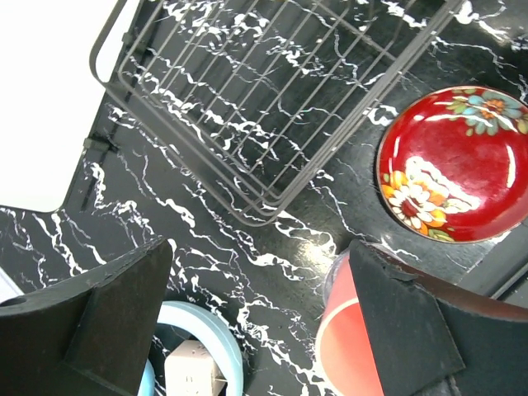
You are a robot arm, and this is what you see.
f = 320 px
If someone accidentally deleted half the image and the red floral plate near <451, 169> vanished, which half went, right or left?
Answer: Right.
Which of the image's two halves, right or left, should you print if you want the red floral plate near <451, 169> out of the print?
Answer: Left.
